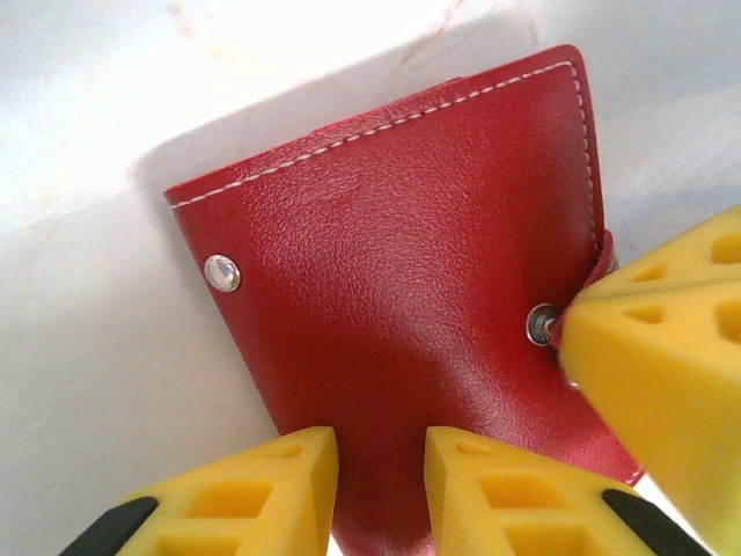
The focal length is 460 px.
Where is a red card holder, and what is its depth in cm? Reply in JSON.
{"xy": [394, 290], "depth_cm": 8.5}
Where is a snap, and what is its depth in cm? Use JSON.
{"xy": [541, 323], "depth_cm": 9.6}
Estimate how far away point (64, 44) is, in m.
0.075
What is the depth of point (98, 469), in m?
0.083
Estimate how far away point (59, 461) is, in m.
0.080
